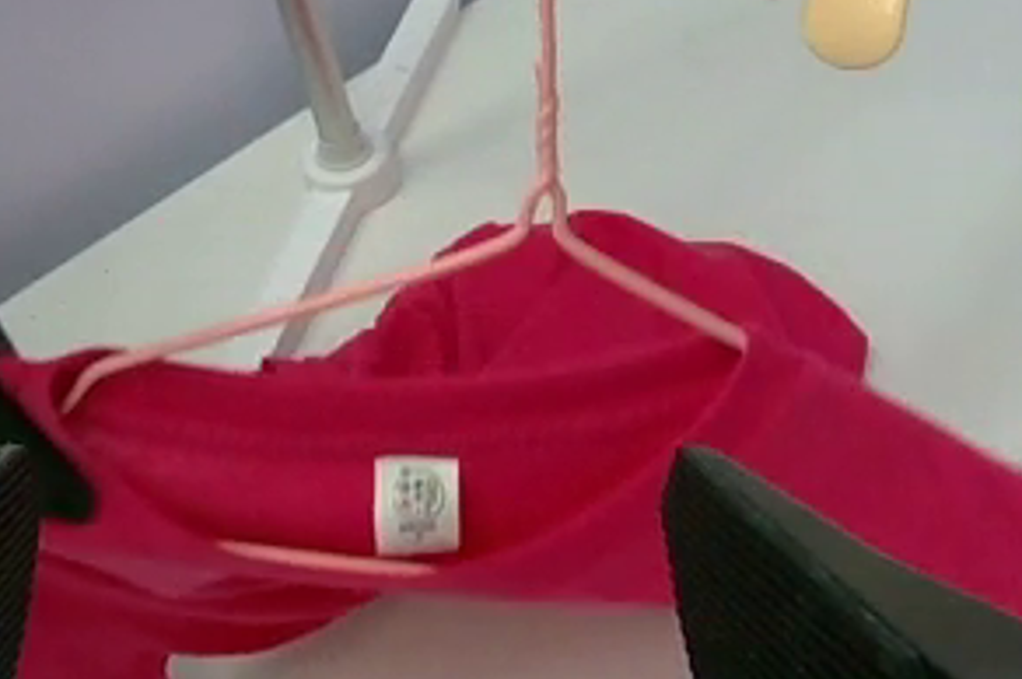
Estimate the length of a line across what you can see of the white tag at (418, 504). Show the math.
Real size: about 2.7 cm
Opposite edges: (418, 460), (418, 554)
Size in the image = 554 - 460 = 94 px
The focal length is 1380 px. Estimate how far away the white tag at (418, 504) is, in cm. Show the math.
Depth = focal length * real size / size in the image = 1380 * 2.7 / 94 = 39.6 cm
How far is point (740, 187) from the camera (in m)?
0.775
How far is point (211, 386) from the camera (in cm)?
39.7
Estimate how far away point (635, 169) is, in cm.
80.7
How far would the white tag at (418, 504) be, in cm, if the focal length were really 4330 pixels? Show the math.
Depth = focal length * real size / size in the image = 4330 * 2.7 / 94 = 124.4 cm
